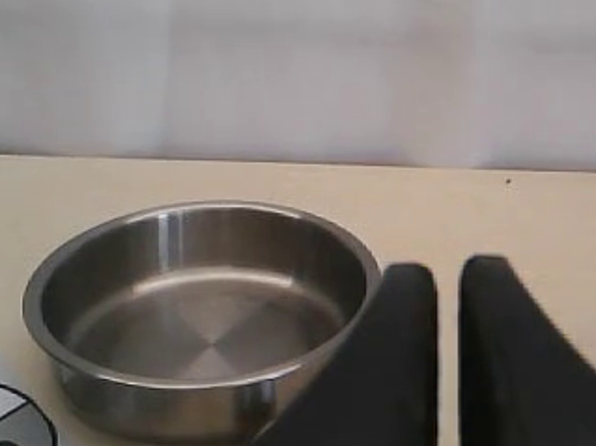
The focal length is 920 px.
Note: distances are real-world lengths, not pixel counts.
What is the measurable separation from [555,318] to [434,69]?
24.0 cm

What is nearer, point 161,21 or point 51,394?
point 51,394

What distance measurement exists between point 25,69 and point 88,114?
5.7 centimetres

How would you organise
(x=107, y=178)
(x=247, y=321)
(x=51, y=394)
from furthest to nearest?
(x=107, y=178) > (x=247, y=321) > (x=51, y=394)

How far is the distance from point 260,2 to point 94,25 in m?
0.126

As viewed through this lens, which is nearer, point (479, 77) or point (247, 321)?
point (247, 321)

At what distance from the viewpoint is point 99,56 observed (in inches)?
28.24

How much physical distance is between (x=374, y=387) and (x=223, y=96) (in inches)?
25.81

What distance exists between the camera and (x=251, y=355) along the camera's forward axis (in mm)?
516

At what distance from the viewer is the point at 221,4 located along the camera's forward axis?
68.9cm

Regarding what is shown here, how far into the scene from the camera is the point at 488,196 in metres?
0.694

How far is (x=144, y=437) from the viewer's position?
0.453m

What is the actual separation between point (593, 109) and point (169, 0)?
0.342 meters

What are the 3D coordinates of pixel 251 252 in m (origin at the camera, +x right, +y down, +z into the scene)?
(-0.028, 0.018, 0.583)

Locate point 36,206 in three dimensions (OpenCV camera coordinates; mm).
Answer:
(-180, -14, 676)

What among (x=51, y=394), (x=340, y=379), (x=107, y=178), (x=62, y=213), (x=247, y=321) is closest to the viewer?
(x=340, y=379)

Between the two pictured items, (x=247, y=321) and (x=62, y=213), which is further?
(x=62, y=213)

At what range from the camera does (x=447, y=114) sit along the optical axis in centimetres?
72.4

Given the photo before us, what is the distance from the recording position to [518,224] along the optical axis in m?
0.654

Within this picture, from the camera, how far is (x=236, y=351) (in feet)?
1.705

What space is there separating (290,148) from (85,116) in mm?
161

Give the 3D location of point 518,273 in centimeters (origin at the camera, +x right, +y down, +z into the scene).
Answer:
(14.3, 3.3, 59.5)

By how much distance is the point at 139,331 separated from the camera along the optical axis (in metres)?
0.537
